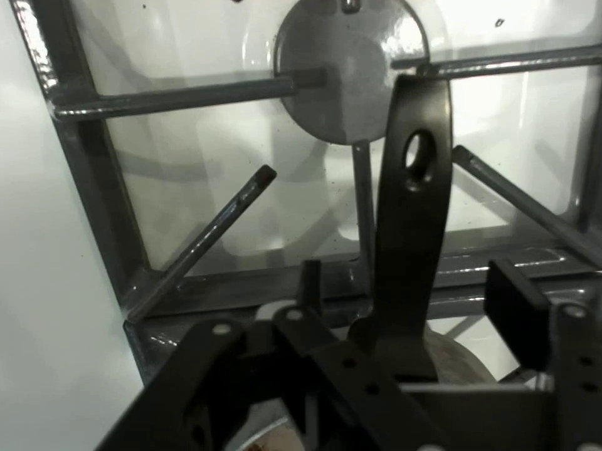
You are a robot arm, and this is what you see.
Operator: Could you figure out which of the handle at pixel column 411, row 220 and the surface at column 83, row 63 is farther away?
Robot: The surface at column 83, row 63.
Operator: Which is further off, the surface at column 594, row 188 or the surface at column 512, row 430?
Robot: The surface at column 594, row 188.
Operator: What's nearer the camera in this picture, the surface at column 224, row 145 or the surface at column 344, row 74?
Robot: The surface at column 344, row 74.
